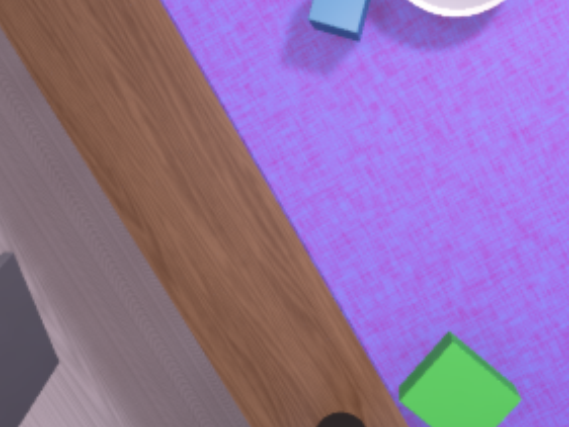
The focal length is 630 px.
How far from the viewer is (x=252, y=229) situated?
101.9 centimetres

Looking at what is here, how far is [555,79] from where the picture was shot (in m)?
0.353

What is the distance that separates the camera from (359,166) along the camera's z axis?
378 mm

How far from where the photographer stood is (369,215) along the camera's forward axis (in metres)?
0.380

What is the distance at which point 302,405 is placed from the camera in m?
1.033

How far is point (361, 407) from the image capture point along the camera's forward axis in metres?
1.016

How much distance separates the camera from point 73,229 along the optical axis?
35.85 inches

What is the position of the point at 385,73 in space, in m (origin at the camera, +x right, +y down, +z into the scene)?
(0.060, -0.081, 0.370)

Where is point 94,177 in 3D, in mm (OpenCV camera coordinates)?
(-285, -54, 1053)

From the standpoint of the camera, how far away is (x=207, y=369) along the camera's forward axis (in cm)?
102.9
